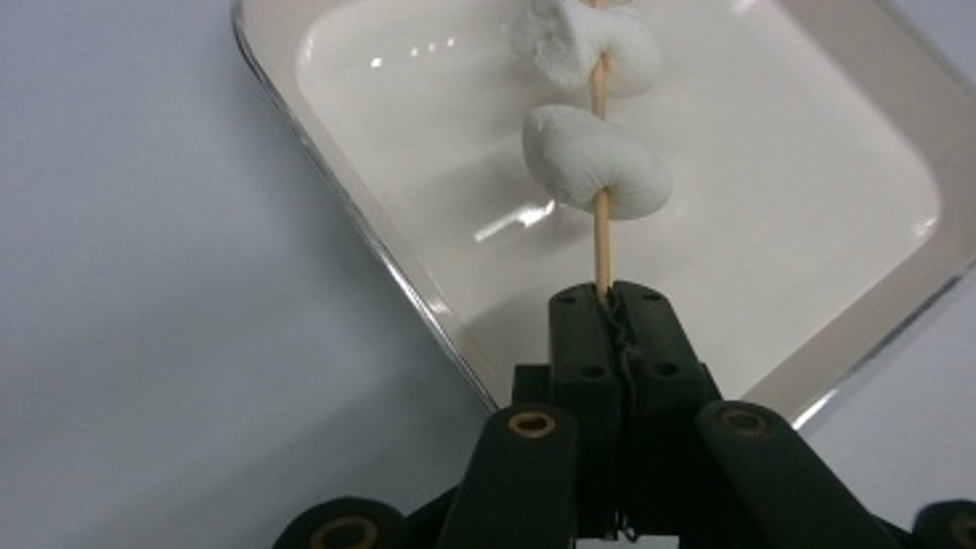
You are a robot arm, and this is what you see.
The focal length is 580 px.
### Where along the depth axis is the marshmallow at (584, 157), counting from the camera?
About 8.9cm

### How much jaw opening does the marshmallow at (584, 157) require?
About 1.4cm

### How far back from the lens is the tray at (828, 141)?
About 15.9cm

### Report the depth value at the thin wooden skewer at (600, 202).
About 9.5cm

